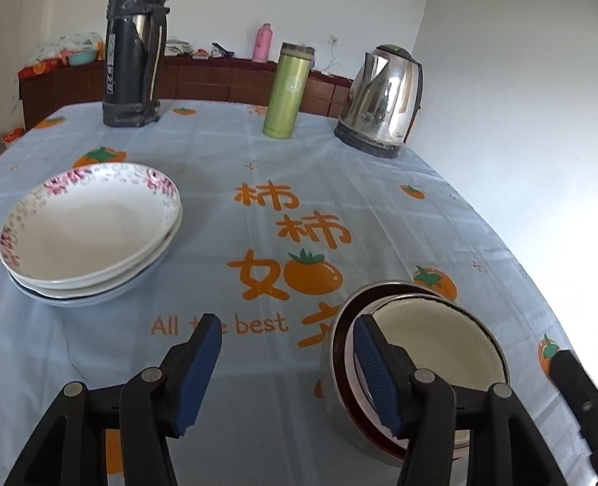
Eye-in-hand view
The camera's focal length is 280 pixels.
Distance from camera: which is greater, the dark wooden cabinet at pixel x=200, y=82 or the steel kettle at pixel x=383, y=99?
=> the dark wooden cabinet
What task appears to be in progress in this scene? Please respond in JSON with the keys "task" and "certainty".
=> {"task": "handling or stacking bowls and dishes on a table", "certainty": "moderate"}
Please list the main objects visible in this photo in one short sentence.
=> The photo shows stacked floral dishes, nested bowls, a black thermos, a green flask, a metal kettle, a pink bottle, a patterned tablecloth and black gripper fingers with blue pads.
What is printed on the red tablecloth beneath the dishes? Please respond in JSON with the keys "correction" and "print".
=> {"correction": "The tablecloth is greyish blue, not red.", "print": "orange persimmon-like fruits, orange Chinese characters and English lettering"}
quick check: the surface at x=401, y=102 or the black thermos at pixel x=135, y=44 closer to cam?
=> the black thermos at pixel x=135, y=44
